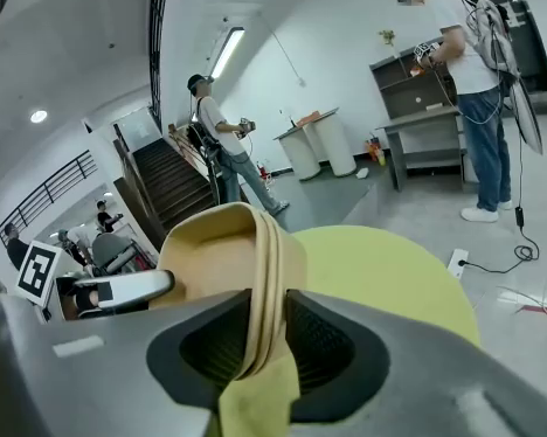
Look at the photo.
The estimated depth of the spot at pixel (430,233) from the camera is 104 cm.
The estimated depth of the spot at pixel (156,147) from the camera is 428 cm.
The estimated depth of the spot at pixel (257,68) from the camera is 219 cm.
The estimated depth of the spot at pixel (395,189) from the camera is 161 cm.
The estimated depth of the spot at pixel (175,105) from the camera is 289 cm.
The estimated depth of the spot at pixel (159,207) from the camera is 275 cm.
